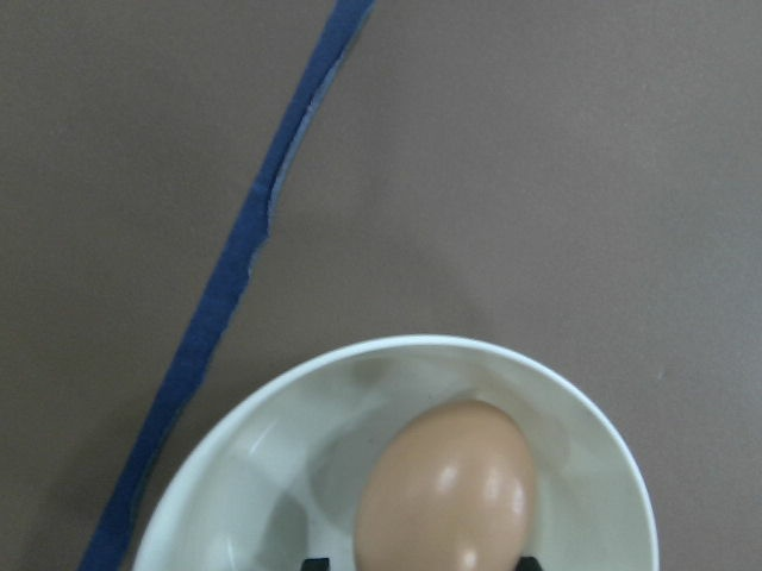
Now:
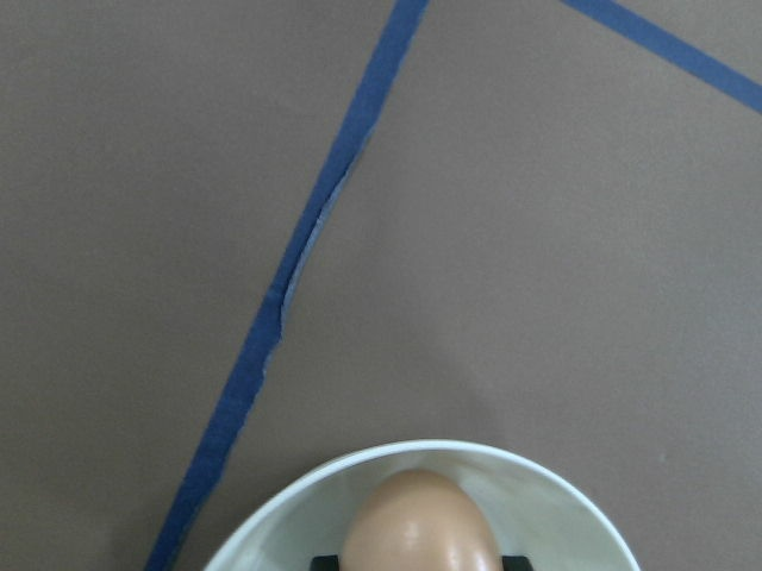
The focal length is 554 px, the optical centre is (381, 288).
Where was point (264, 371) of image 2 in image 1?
[250, 271]
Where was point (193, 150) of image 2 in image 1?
[171, 21]
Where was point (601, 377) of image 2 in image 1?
[604, 291]
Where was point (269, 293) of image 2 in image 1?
[255, 186]
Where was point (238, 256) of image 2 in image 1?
[221, 144]
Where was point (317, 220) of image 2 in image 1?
[308, 108]
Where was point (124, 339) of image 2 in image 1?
[95, 230]
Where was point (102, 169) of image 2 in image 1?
[68, 38]
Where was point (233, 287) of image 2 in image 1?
[216, 178]
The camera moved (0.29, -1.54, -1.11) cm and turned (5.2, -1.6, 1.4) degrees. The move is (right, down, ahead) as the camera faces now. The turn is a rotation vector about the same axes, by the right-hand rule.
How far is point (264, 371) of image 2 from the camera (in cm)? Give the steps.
Same point in image 1: (250, 271)
Lens distortion: small
Without the rotation = (250, 271) rotated by (-5.2, 1.6, -1.4) degrees = (266, 324)
Disparity in y = 324 − 371 = -47 px
Pixels from centre = 324 − 288 = 36 px
Depth = (focal length × move down − pixels from centre × move ahead) / disparity = (554 × (-1.54) − 36 × (-1.11)) / (-47) = (-853.16 − (-39.96)) / (-47) = -813.2 / (-47) = 17.3 cm
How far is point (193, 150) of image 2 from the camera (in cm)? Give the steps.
Same point in image 1: (171, 21)
Lens distortion: small
Without the rotation = (171, 21) rotated by (-5.2, 1.6, -1.4) degrees = (190, 87)
Disparity in y = 87 − 150 = -63 px
Pixels from centre = 87 − 288 = -201 px
Depth = (focal length × move down − pixels from centre × move ahead) / disparity = (554 × (-1.54) − (-201) × (-1.11)) / (-63) = (-853.16 − 223.11) / (-63) = -1076.27 / (-63) = 17.1 cm
